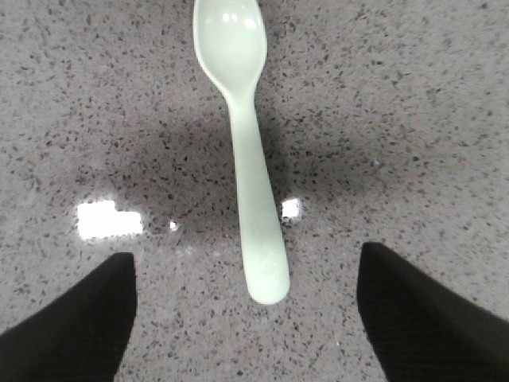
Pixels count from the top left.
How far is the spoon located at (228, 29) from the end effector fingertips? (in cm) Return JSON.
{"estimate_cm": 10.9}
